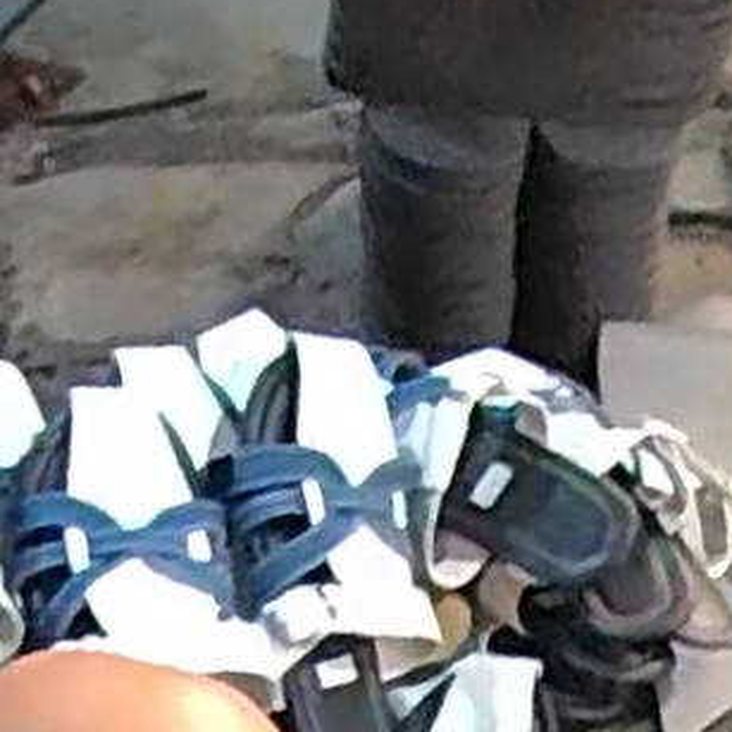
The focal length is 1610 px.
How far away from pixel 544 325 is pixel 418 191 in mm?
120

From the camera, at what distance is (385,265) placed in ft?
3.42

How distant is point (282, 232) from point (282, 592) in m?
0.49

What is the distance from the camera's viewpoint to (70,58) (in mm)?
1411

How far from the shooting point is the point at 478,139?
0.99m

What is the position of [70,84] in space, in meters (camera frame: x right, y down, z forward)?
(-0.249, -0.237, 1.407)

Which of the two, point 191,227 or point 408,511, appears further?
point 191,227

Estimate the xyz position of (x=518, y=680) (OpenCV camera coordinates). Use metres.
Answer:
(0.077, 0.159, 0.802)

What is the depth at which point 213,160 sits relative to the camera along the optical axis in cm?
130.2

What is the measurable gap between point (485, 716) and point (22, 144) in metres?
0.69

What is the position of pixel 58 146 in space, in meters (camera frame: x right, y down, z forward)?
(-0.242, -0.172, 1.309)

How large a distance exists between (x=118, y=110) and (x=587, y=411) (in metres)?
0.65

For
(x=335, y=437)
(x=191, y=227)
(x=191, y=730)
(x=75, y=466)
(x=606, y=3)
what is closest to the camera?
(x=191, y=730)

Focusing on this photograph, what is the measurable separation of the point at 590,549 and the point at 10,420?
31.3 centimetres

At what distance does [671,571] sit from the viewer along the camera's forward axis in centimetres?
80.0

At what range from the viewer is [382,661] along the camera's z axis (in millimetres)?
812

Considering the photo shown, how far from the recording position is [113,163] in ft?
4.29

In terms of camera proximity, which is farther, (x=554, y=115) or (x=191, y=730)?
(x=554, y=115)

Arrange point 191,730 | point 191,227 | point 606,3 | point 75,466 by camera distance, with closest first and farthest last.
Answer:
point 191,730 < point 75,466 < point 606,3 < point 191,227

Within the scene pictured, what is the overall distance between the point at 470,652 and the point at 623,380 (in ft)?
1.00

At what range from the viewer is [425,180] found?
1010mm

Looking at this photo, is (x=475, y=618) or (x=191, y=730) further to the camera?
(x=475, y=618)

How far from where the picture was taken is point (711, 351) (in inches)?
42.60
